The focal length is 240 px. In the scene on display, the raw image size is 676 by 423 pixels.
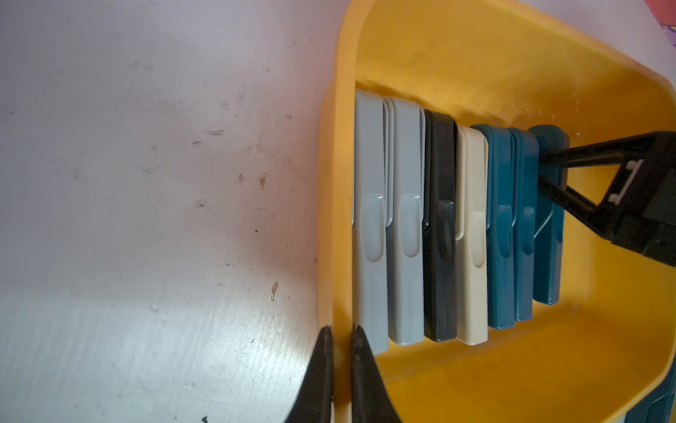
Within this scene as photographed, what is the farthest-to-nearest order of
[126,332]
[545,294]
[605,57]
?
[545,294], [605,57], [126,332]

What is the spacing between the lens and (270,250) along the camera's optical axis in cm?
14.4

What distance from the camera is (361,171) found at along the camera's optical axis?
12.1 cm

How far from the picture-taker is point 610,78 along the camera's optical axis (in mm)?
171

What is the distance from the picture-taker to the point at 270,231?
0.14 metres

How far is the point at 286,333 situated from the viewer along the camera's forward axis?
148 millimetres

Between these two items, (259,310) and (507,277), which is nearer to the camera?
(259,310)

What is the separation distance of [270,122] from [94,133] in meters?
0.08

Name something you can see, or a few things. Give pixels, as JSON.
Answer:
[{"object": "storage box", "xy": [331, 219]}]

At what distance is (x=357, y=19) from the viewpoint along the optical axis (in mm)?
92

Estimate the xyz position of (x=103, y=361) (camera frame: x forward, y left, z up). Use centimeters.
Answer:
(11.4, 11.4, -7.0)

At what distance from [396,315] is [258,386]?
0.09 meters

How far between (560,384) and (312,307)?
0.647 feet

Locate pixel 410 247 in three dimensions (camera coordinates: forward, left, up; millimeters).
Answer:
(135, -41, -21)

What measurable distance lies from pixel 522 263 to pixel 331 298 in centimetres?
16.7

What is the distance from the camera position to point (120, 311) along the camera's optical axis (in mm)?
117

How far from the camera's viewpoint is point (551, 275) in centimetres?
18.9

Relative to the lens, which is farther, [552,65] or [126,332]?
[552,65]
